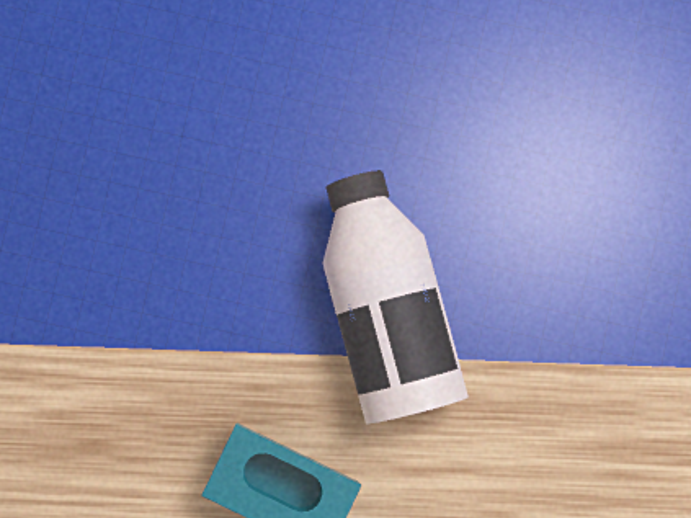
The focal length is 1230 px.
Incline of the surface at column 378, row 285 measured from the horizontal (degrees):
12 degrees
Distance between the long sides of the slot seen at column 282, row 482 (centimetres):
2.0cm
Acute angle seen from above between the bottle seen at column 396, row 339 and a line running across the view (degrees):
75 degrees
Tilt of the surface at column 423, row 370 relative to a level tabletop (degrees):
12 degrees
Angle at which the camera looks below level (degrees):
83 degrees
